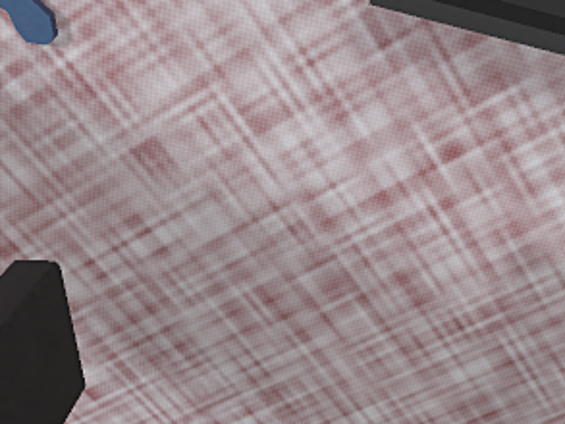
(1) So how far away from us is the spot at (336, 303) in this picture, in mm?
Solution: About 187 mm from the camera.
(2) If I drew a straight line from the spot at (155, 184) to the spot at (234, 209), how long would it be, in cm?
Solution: Straight line: 1.8 cm.
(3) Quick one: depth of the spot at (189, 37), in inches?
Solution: Roughly 6.3 in.
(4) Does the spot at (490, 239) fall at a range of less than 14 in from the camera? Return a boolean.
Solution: true
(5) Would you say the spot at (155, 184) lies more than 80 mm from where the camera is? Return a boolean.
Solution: true
